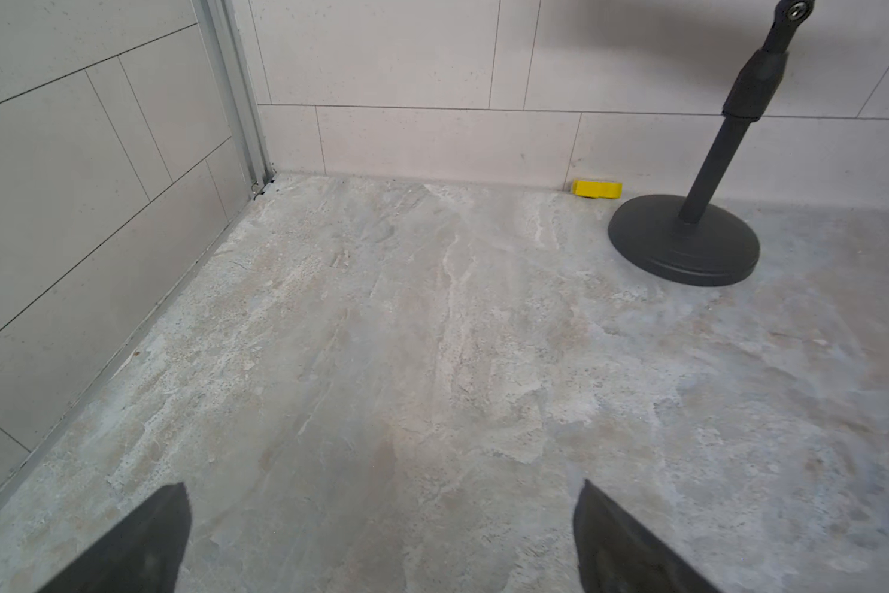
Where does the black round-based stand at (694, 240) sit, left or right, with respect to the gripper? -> Right, I think.
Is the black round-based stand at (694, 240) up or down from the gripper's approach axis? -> The gripper should go down.
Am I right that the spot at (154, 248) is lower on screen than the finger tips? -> No.
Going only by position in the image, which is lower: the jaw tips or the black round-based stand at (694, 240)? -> In the image, the jaw tips appear lower than the black round-based stand at (694, 240).
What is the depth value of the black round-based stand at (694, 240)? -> I'd say 34.2 cm.
